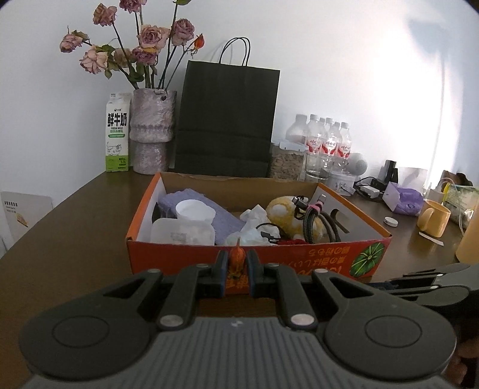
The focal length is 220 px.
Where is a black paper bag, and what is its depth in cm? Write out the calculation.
Position in the image: (224, 120)
Opposite edges: (178, 115), (273, 126)
Apparent size = sqrt((273 - 178)^2 + (126 - 115)^2) = 96 px
Real size ≈ 25.1 cm
Depth = focal length * real size / apparent size = 220 * 25.1 / 96 = 57.5 cm
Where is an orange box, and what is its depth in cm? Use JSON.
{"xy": [299, 260], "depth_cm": 22.6}
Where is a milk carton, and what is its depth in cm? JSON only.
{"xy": [117, 132], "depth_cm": 55.3}
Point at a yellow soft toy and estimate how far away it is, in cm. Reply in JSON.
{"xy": [284, 214], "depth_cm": 34.3}
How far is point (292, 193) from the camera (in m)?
0.451
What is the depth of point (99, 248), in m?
0.271
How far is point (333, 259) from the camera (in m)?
0.238
